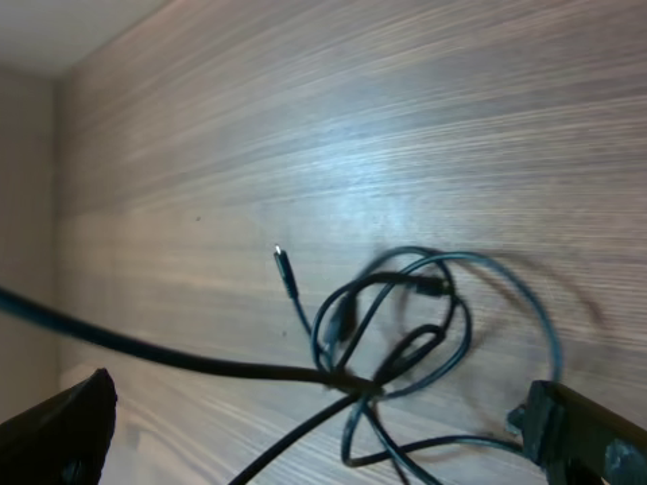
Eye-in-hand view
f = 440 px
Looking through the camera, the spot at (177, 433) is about 593 mm away.
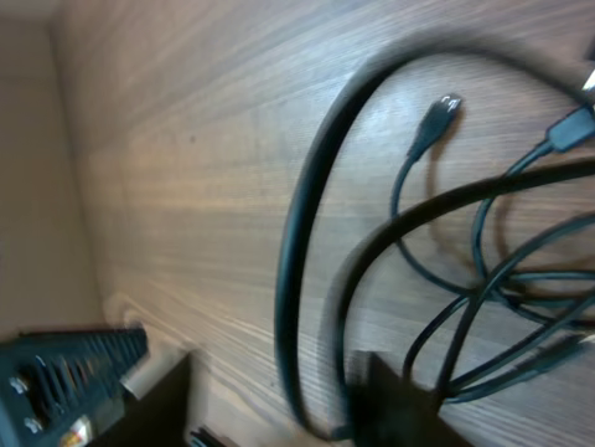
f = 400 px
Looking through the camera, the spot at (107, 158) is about 693 mm away.
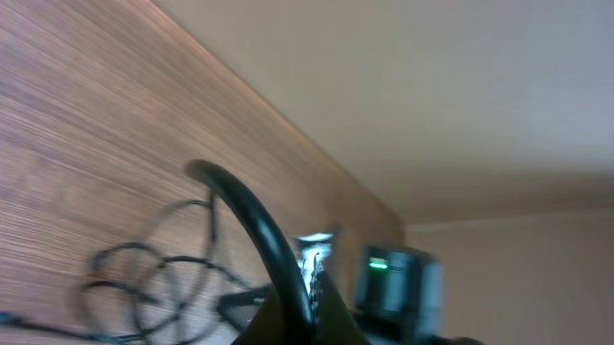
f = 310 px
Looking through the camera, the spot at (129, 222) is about 380 mm away.
